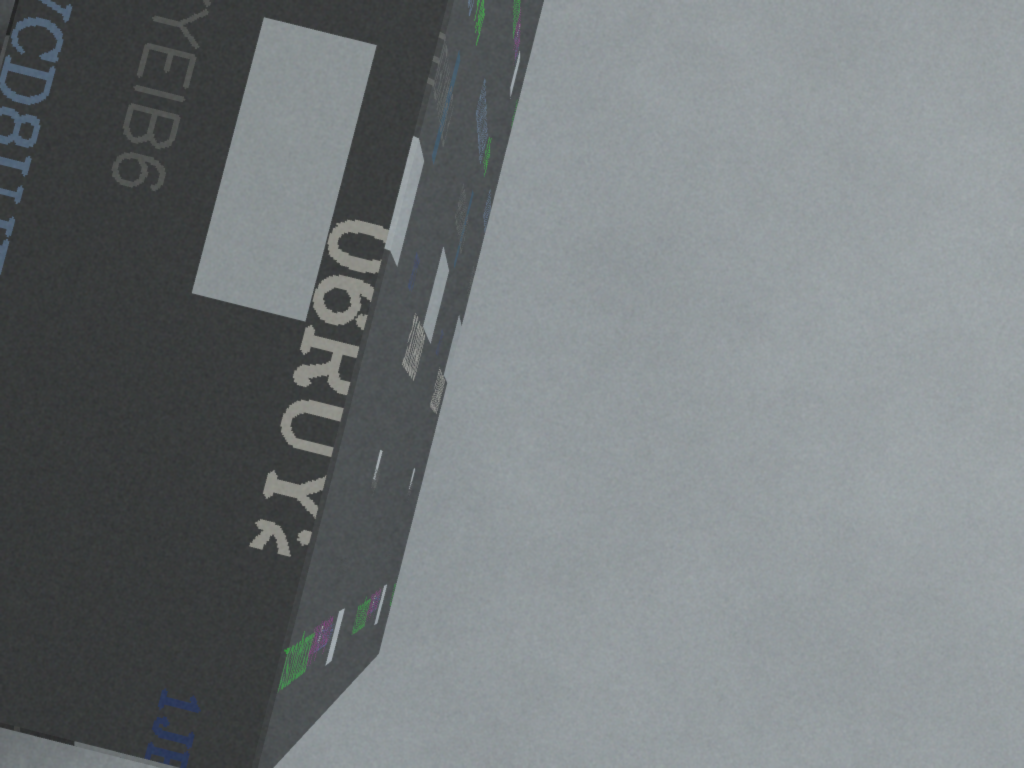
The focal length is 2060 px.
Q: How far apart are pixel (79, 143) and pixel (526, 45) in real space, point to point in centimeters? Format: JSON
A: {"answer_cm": 27.4}
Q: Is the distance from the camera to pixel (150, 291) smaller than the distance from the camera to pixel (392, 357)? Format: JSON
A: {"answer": true}
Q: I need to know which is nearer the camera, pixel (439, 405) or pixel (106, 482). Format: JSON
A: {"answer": "pixel (106, 482)"}
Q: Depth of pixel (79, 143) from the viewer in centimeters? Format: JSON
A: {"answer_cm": 29.5}
